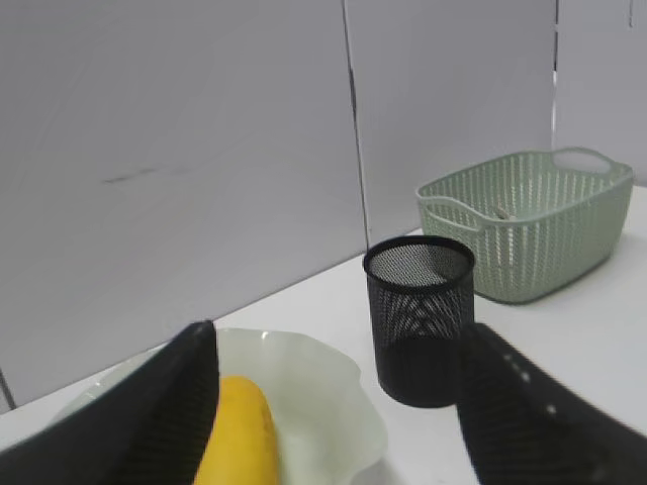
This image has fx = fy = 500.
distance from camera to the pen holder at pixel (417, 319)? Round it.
34 cm.
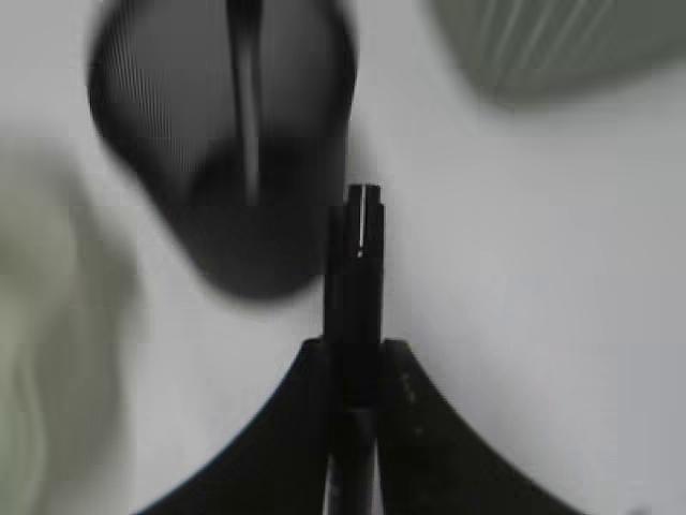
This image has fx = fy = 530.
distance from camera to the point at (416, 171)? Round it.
28 cm.
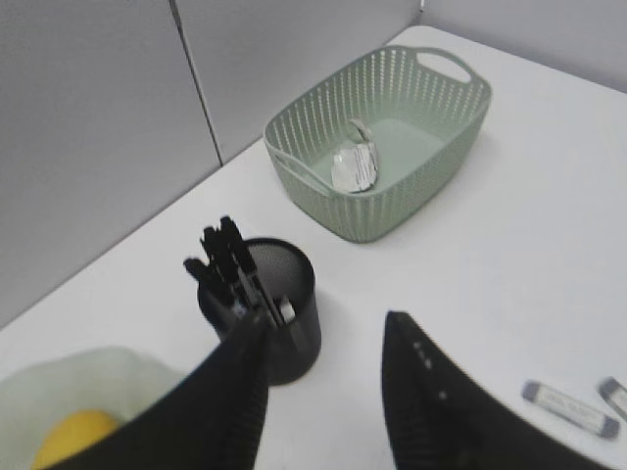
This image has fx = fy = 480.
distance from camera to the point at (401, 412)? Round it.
10 cm.
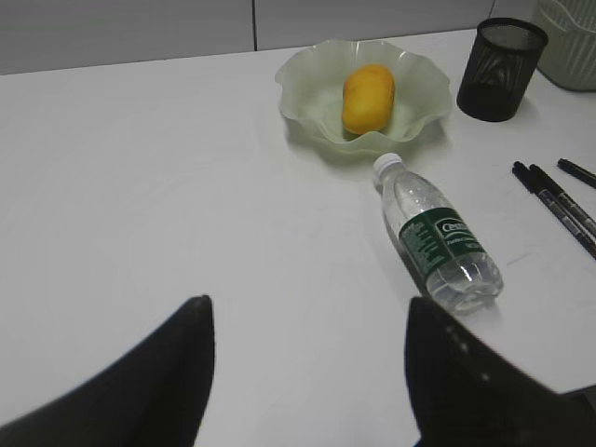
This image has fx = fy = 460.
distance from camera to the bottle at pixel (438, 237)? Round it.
39 cm.
